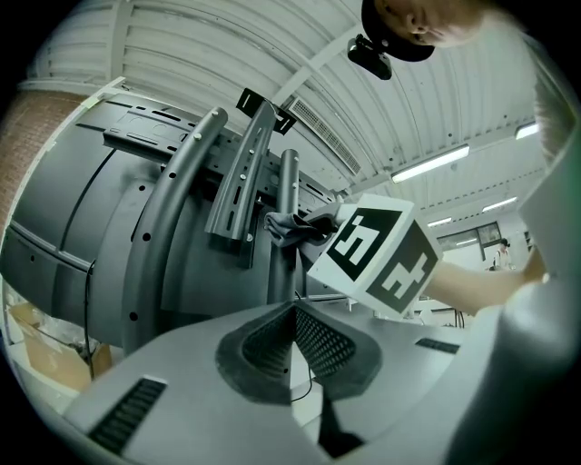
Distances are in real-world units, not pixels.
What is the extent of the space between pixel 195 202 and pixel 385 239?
1.026 feet

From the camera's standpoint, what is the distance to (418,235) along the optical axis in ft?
0.216

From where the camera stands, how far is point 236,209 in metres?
0.247

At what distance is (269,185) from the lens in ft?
1.046

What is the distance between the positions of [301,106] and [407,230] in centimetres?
156.1

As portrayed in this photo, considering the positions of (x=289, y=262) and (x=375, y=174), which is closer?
(x=289, y=262)

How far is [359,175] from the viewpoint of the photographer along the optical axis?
207.7 cm

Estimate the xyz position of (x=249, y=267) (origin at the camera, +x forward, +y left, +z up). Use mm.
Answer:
(279, 88, -70)

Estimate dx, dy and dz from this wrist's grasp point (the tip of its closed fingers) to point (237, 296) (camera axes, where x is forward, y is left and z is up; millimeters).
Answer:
(134, 111, -67)

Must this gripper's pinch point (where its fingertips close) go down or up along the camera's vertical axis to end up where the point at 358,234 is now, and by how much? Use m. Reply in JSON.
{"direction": "up", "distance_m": 0.053}

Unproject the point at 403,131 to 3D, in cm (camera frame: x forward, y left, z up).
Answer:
(121.5, -144.5, 132.7)

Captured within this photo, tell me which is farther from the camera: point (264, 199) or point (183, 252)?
point (264, 199)

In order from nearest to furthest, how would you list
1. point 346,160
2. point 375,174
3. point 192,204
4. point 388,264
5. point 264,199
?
point 388,264, point 192,204, point 264,199, point 346,160, point 375,174

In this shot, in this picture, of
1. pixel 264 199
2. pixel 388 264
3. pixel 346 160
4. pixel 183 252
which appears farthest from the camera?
pixel 346 160

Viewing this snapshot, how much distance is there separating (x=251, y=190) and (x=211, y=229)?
0.118 metres

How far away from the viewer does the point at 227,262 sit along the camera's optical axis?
25.5cm

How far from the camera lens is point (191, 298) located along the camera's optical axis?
0.629ft

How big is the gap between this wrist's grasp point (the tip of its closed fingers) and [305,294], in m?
0.307

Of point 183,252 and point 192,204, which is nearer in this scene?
point 183,252

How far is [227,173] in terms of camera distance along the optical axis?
25.2cm

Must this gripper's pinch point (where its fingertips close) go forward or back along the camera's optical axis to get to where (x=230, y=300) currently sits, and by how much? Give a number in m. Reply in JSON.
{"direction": "forward", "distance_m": 0.122}

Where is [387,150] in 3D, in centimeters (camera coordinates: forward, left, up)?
(154.2, -137.1, 120.1)

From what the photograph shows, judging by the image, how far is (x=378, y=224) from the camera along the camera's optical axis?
3.21 inches

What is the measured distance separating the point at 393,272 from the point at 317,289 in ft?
1.269

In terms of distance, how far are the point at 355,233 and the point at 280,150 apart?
1712 mm

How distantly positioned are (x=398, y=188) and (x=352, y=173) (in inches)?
54.13

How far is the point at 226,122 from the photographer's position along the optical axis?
0.827 ft
